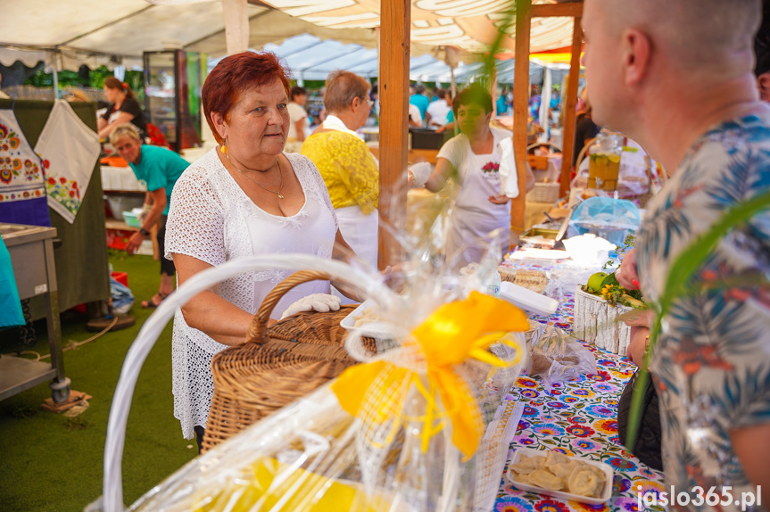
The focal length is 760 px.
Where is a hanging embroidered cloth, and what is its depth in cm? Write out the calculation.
Position in the image: (67, 159)
Edges: (65, 101), (70, 223)
Size in the image = sqrt((70 - 65)^2 + (223 - 101)^2) = 122 px
Physical size ≈ 60.2 cm
Depth = focal length * physical size / size in the image = 760 * 60.2 / 122 = 375.0 cm
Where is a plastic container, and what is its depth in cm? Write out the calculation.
Position in the image: (560, 493)
Edges: (509, 466), (611, 490)
Size in the image = sqrt((611 - 509)^2 + (490 - 466)^2) = 105 px
Physical size ≈ 18.6 cm
Depth = focal length * physical size / size in the image = 760 * 18.6 / 105 = 134.6 cm
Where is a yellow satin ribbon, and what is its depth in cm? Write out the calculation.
Position in the image: (442, 377)
Edges: (362, 418), (521, 311)
Size in the image = sqrt((521 - 362)^2 + (418 - 311)^2) = 192 px
Physical size ≈ 25.6 cm
Depth = focal length * physical size / size in the image = 760 * 25.6 / 192 = 101.3 cm
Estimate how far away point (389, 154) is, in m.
2.275
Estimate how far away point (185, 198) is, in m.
1.813
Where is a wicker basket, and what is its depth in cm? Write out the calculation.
Position in the image: (276, 364)
Edges: (202, 446), (352, 307)
Size in the image = sqrt((352 - 202)^2 + (446 - 307)^2) = 205 px
Physical size ≈ 33.6 cm
Depth = focal length * physical size / size in the image = 760 * 33.6 / 205 = 124.6 cm
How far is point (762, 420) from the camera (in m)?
0.858
